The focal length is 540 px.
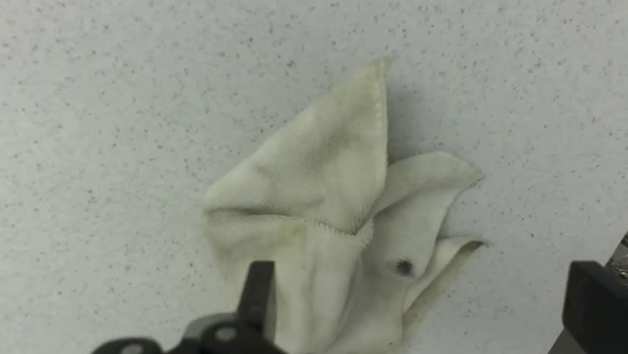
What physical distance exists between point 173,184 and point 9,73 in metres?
0.099

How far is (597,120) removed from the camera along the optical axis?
0.328m

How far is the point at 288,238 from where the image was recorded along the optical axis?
0.325 meters

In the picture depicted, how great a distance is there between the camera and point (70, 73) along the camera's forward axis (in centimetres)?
28.4

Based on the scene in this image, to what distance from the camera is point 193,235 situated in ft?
1.070

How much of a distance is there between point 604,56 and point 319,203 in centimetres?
18.4

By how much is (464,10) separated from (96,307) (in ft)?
0.919

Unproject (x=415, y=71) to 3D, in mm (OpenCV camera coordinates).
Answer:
(56, -58, 304)

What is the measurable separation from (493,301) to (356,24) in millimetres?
211

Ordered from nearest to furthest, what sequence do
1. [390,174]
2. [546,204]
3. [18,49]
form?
[18,49]
[390,174]
[546,204]

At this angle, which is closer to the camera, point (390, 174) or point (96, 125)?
point (96, 125)

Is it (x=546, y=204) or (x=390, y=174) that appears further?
(x=546, y=204)

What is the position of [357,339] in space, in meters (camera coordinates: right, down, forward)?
(0.030, 0.112, 0.365)

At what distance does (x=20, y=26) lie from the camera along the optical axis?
273mm

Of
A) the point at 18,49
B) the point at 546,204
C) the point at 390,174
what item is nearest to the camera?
the point at 18,49

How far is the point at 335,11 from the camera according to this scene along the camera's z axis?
0.946ft

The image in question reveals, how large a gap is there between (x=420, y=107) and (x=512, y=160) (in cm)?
7.0

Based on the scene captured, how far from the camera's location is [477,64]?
0.307m

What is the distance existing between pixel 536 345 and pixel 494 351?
0.103 feet

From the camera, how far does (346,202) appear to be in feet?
1.027

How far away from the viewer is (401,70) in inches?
11.94

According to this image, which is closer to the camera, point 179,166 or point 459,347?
point 179,166

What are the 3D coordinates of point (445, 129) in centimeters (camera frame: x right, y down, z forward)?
(7.7, -2.8, 31.9)
